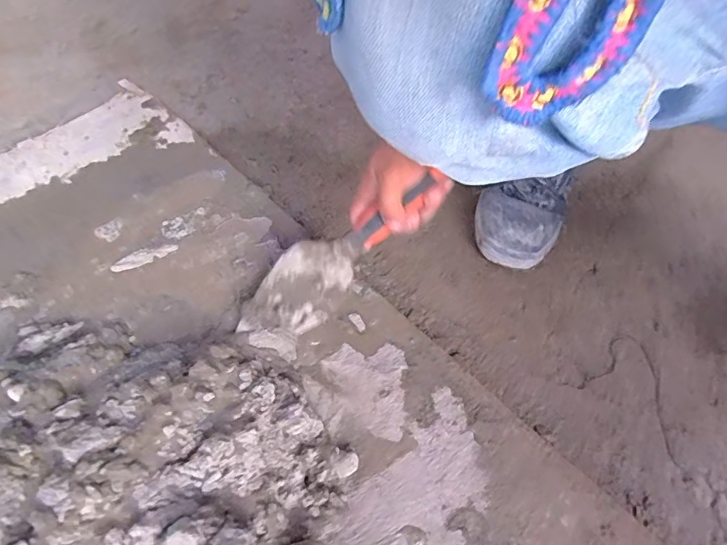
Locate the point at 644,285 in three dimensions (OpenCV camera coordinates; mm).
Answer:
(351, 16, 568)

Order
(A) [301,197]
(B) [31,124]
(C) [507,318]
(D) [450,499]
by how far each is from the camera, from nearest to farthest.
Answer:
(D) [450,499] → (C) [507,318] → (A) [301,197] → (B) [31,124]

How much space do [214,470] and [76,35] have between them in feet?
2.933

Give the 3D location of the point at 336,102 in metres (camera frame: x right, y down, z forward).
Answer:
(-0.045, -0.284, 0.763)

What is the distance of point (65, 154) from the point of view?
699 millimetres

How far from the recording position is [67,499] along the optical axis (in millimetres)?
386

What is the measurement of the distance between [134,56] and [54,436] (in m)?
0.690

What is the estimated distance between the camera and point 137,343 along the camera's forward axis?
21.04 inches

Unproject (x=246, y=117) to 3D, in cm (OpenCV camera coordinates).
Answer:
(-19.3, -25.5, 74.9)

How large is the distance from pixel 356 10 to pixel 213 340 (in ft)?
1.476

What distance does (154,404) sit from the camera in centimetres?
44.7

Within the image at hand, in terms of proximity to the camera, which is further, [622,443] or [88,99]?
[88,99]

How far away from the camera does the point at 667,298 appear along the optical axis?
0.559m

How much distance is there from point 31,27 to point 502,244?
98.0 centimetres

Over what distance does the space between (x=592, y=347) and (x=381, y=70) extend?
1.558ft

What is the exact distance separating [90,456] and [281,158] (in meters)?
0.466

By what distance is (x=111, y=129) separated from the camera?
0.732m

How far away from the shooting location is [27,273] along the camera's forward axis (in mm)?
584

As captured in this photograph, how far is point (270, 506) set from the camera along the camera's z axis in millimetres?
401

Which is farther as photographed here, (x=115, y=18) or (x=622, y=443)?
(x=115, y=18)

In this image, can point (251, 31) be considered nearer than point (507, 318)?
No

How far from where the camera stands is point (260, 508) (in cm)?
40.0

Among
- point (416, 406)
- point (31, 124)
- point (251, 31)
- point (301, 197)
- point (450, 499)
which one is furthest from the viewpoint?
point (251, 31)
